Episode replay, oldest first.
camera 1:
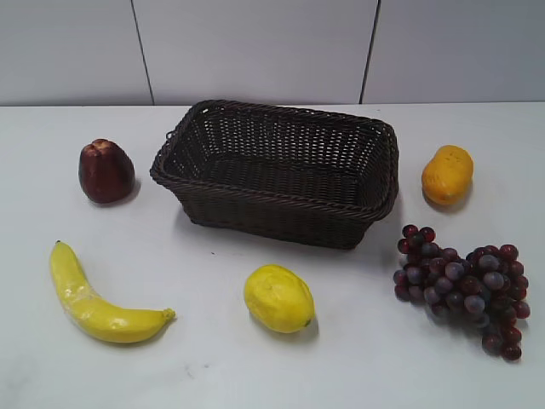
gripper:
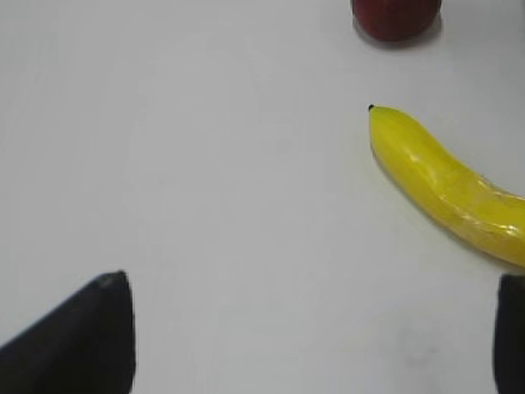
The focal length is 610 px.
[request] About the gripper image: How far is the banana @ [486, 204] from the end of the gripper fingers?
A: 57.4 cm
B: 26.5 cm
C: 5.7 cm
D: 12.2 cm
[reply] B
